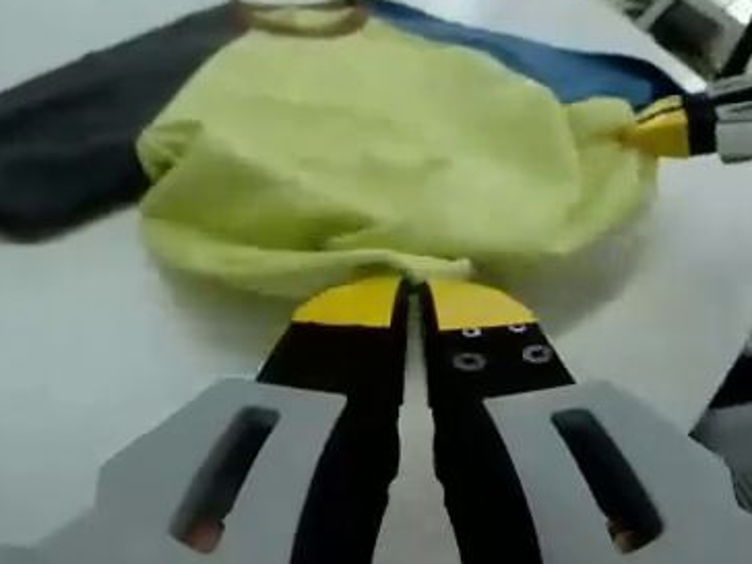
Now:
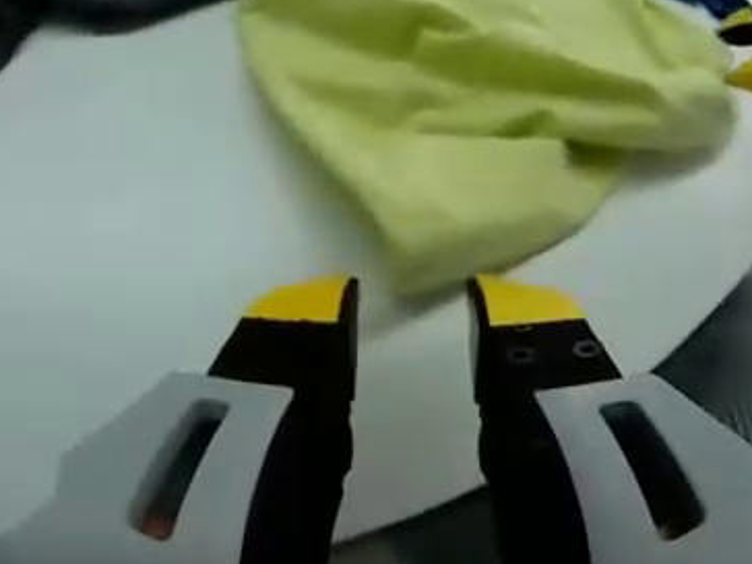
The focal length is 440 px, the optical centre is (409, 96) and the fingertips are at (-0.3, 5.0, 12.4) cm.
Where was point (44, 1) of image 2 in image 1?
out of view
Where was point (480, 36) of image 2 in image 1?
[388, 230]
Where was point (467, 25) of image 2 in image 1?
[373, 221]
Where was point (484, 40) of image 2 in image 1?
[393, 233]
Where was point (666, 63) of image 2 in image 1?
[589, 212]
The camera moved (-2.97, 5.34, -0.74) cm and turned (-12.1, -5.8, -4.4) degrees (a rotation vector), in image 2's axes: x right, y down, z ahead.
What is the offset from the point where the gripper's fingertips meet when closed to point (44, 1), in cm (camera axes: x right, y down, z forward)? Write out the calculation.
In image 1: out of view, so can't triangulate
Estimated depth: about 16.7 cm
Right of the camera: about -19.2 cm
Down from the camera: about -5.0 cm
Offset = (right, down, depth) - fingertips = (-19.2, -5.0, 16.7) - (-0.3, 5.0, 12.4) = (-18.9, -10.0, 4.3) cm
Between the fingers? no
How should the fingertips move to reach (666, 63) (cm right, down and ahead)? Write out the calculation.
In image 1: (589, 212)
Lens distortion: too large to triangulate
Estimated depth: about 26.6 cm
Right of the camera: about 17.7 cm
Down from the camera: about -2.3 cm
Offset = (right, down, depth) - fingertips = (17.7, -2.3, 26.6) - (-0.3, 5.0, 12.4) = (18.0, -7.3, 14.2) cm
Between the fingers? no
